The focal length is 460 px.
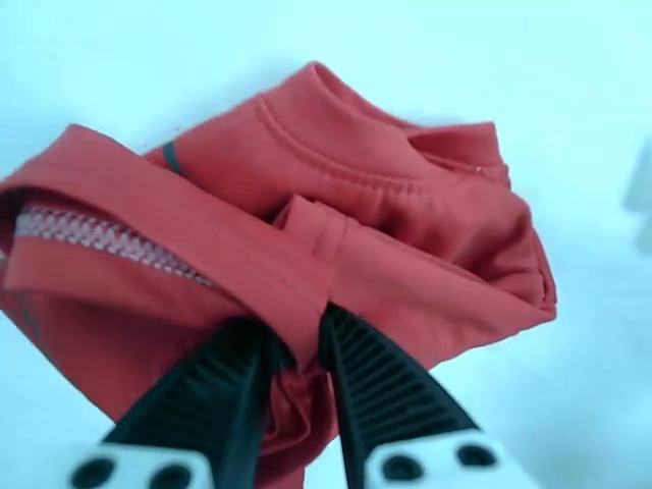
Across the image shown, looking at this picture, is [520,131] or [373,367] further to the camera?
[520,131]

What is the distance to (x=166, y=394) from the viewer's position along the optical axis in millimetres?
91

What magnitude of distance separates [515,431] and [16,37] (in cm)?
25.6

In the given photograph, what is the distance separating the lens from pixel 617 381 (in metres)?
0.201

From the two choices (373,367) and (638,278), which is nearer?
(373,367)

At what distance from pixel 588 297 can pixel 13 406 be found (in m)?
0.253

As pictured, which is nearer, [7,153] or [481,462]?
[481,462]

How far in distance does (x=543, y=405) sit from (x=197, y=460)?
0.179 metres

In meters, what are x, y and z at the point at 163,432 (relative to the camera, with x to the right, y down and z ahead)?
(-0.029, 0.033, 0.082)

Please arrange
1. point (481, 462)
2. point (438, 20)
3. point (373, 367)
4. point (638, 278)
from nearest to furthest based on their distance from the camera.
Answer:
point (481, 462)
point (373, 367)
point (438, 20)
point (638, 278)

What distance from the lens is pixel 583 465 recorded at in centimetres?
21.2

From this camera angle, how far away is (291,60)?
0.166 m

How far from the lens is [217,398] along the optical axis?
91 millimetres

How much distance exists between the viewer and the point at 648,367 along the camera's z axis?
0.198 metres

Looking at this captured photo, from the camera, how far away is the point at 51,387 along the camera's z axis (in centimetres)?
20.3

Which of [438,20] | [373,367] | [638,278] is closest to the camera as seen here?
[373,367]

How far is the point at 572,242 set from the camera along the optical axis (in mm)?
184

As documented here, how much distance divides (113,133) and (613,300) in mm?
209

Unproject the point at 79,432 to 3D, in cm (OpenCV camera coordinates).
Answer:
(-11.1, 8.5, 21.0)

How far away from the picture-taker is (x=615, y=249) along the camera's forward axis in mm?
184

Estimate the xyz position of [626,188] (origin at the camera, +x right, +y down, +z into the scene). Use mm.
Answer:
(116, -21, 178)

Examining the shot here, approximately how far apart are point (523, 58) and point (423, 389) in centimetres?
13.0

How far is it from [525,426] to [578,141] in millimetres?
125
